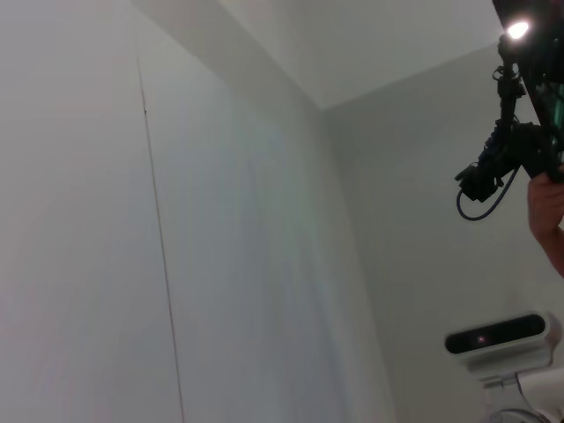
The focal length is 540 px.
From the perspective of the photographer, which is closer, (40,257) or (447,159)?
(40,257)

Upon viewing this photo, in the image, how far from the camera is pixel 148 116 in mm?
886

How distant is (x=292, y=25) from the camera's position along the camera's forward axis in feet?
6.549

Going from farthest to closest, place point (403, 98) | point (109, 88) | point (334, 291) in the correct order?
point (403, 98) > point (334, 291) > point (109, 88)

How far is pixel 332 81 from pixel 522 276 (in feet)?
3.158

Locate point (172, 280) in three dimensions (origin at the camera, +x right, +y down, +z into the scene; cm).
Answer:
(-15.4, 9.9, 79.7)

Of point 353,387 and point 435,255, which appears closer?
point 353,387

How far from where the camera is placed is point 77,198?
0.671 metres

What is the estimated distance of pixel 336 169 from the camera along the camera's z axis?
1914 mm

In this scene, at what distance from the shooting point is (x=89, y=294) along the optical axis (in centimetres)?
63.8

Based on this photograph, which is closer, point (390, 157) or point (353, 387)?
point (353, 387)

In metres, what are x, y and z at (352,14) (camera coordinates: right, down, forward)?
(0.287, -0.759, 2.052)

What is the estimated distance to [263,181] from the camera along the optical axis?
125.6 cm

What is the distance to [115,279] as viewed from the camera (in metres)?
0.687

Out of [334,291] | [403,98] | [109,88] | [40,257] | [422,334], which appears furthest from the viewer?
[403,98]

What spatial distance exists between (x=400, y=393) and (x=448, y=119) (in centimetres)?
89.4

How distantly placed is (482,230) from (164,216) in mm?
1153

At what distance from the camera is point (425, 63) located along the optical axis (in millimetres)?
1877

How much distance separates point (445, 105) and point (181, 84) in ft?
3.526

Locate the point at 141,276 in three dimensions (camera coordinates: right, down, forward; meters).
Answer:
(-0.184, 0.085, 0.735)

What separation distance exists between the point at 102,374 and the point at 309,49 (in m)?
1.731

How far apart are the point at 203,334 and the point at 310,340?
1.417 feet

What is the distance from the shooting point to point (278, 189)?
1325mm
